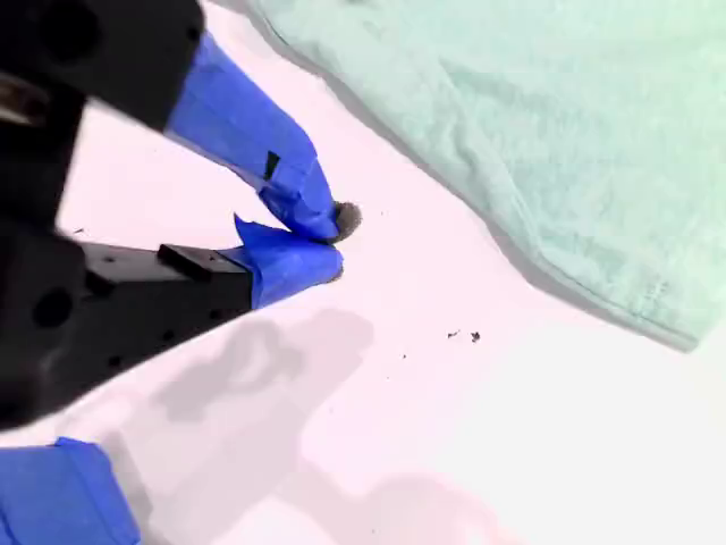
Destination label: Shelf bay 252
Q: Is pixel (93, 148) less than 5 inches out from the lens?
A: nope
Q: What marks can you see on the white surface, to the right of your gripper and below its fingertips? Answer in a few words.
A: Small dark specks
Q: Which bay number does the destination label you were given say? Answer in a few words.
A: Bay 252
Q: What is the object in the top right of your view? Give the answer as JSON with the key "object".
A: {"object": "pale green cloth"}
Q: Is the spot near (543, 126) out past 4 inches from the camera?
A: yep
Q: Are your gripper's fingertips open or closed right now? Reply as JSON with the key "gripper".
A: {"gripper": "closed"}
